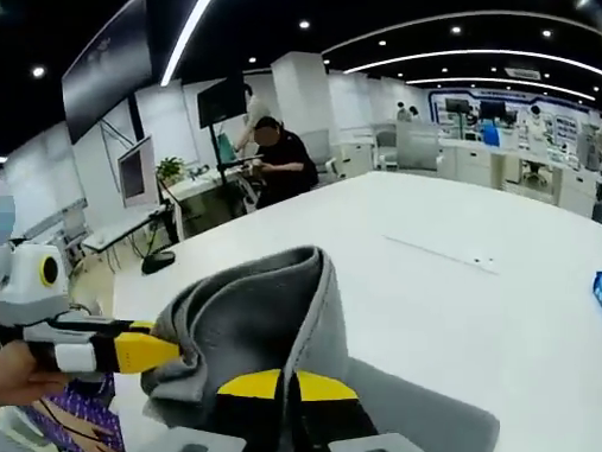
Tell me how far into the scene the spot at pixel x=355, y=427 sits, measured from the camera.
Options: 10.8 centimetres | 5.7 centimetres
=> 5.7 centimetres
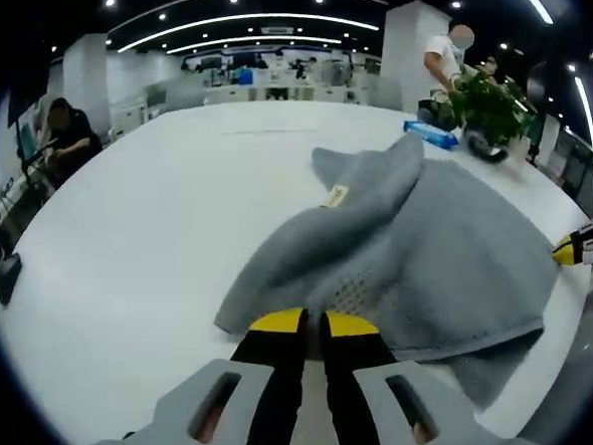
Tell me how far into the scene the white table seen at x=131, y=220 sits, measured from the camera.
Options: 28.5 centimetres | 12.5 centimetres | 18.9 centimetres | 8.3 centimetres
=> 18.9 centimetres
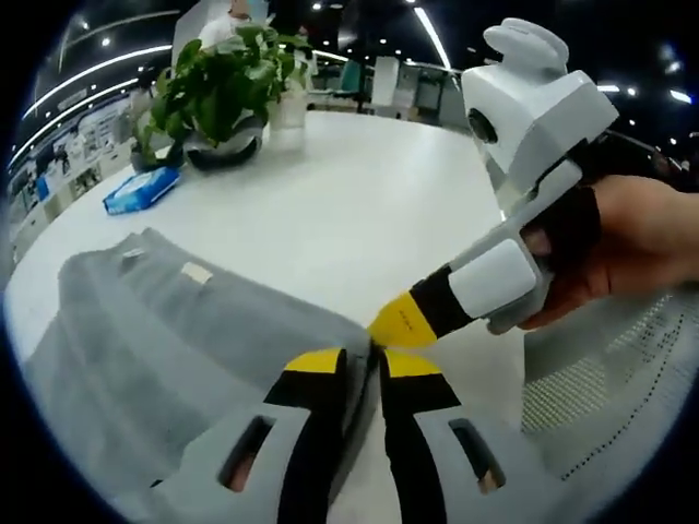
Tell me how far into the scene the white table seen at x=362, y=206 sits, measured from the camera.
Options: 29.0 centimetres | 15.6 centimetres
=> 29.0 centimetres
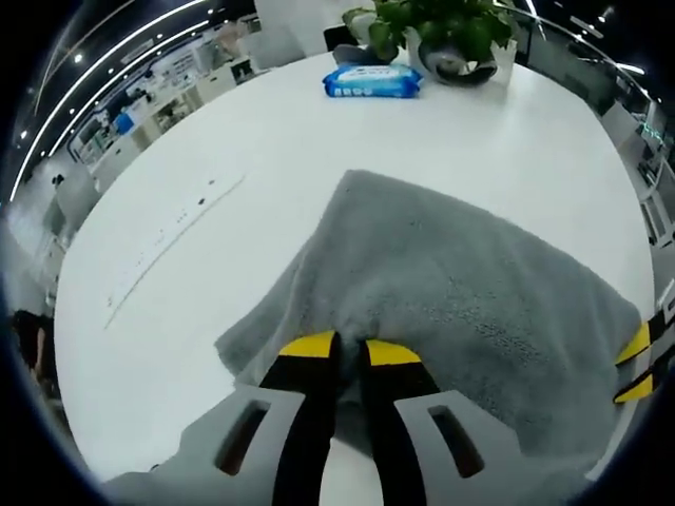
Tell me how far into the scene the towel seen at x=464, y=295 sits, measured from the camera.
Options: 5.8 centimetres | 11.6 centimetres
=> 11.6 centimetres
